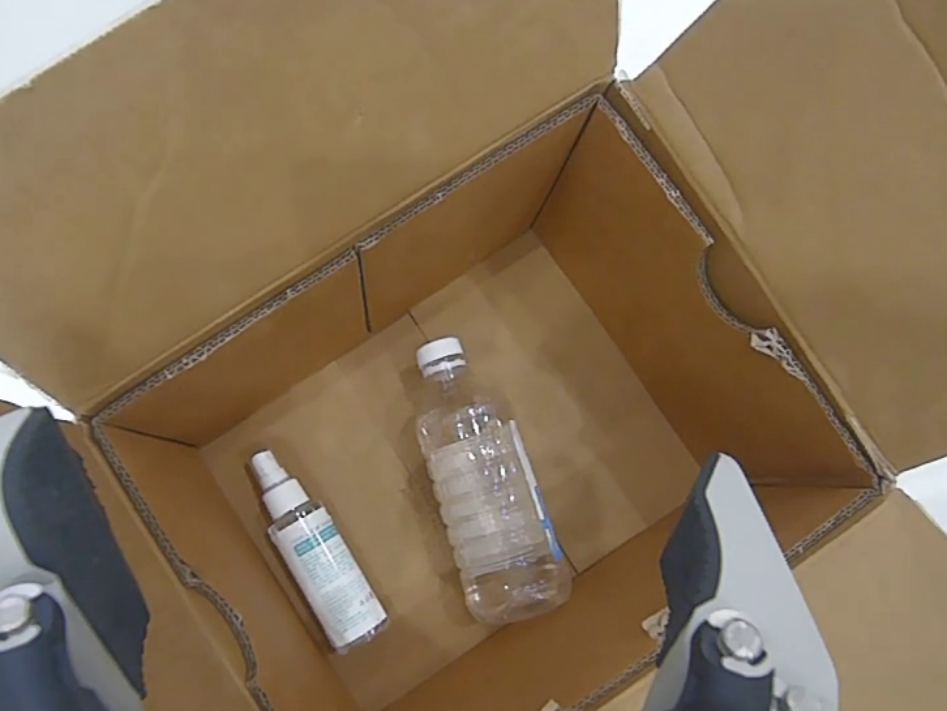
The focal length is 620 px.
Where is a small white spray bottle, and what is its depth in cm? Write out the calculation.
Position in the image: (316, 551)
Edge pixels: (257, 453), (365, 642)
Apparent size = sqrt((365 - 257)^2 + (642 - 453)^2) = 218 px
Actual size ≈ 13.8 cm
Distance = focal length * actual size / apparent size = 620 * 13.8 / 218 = 39.2 cm
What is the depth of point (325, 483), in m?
0.430
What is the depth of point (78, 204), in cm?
21.7
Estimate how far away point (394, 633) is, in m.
0.420
